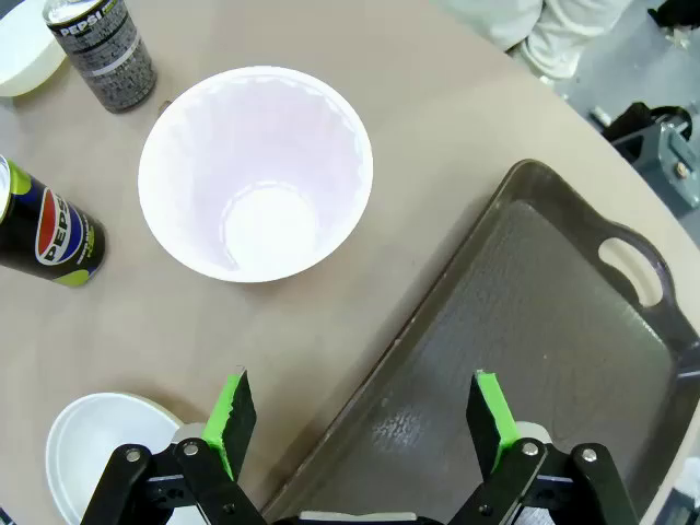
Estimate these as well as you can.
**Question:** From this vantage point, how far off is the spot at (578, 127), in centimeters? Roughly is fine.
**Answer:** 31 cm

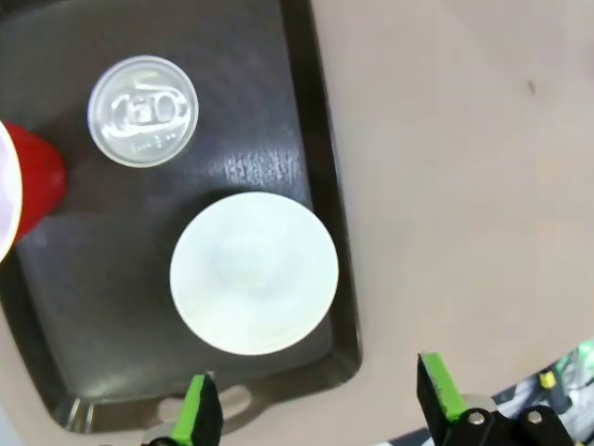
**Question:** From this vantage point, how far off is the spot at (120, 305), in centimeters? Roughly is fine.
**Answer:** 28 cm

